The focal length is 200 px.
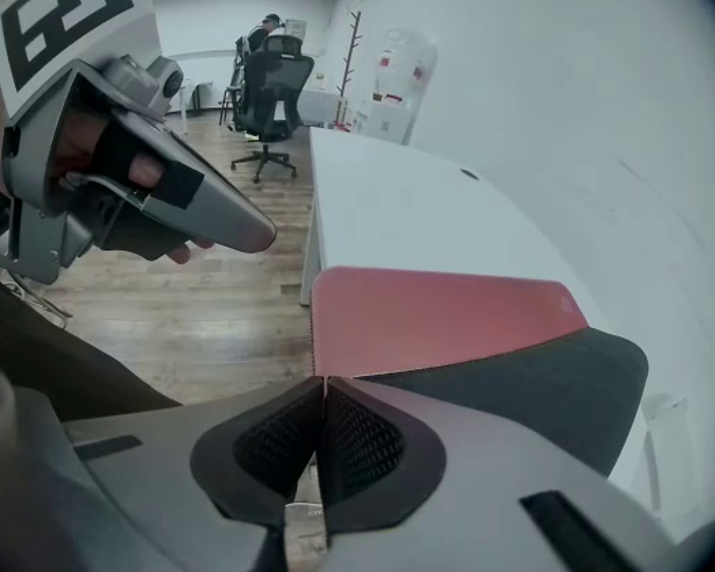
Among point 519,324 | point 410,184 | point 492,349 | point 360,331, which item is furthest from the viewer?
point 410,184

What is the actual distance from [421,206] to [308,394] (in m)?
0.304

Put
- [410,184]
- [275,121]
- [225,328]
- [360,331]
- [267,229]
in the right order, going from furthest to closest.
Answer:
[275,121], [225,328], [410,184], [360,331], [267,229]

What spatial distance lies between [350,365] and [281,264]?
1088 millimetres

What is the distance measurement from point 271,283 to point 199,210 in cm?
101.6

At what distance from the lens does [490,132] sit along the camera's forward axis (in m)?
0.660

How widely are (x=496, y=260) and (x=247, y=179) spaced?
203.6 centimetres

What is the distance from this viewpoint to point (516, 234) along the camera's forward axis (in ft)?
1.223

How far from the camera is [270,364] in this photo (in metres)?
0.786

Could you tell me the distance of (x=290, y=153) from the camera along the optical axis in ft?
7.091

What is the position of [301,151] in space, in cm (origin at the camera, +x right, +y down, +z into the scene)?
(-68.5, -172.2, 227.6)

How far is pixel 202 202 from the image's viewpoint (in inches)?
2.97

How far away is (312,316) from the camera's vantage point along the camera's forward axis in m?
0.142

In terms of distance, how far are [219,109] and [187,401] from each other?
5354mm

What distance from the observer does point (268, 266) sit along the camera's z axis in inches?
42.60

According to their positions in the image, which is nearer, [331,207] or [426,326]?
[426,326]

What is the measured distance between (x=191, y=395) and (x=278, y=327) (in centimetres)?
46.6

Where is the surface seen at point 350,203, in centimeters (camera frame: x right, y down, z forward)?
(-0.8, -10.6, 25.4)

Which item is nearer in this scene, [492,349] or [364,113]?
[492,349]

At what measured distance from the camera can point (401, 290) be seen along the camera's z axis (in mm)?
176

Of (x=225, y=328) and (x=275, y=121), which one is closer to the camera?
(x=225, y=328)

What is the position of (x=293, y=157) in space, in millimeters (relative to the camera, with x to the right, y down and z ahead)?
(-728, -1519, 2095)

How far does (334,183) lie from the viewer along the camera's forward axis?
281 millimetres
